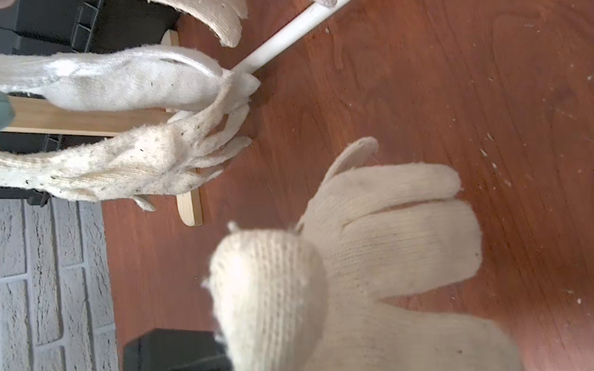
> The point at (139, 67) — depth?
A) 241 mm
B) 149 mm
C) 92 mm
A)
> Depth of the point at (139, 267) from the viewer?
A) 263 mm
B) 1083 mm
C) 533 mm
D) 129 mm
C)
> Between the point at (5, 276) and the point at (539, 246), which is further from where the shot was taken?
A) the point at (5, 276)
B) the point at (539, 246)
A)
